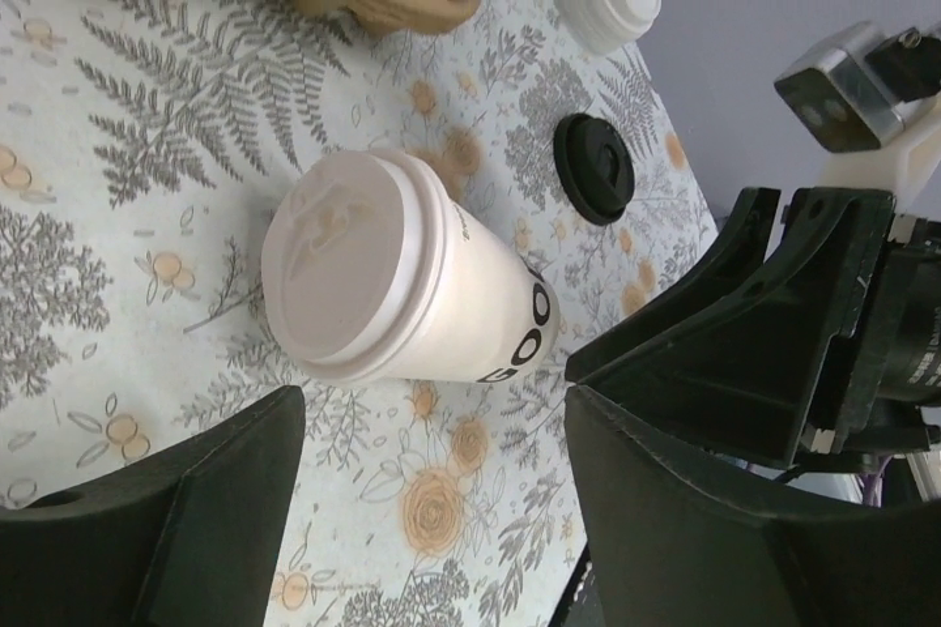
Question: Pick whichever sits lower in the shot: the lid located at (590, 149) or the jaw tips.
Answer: the jaw tips

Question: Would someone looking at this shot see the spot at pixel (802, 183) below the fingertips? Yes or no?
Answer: no

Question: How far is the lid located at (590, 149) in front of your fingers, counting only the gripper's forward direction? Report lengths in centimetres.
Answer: 27.6 centimetres

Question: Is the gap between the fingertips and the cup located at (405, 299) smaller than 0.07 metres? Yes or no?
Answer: yes

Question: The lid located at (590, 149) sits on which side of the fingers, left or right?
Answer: right

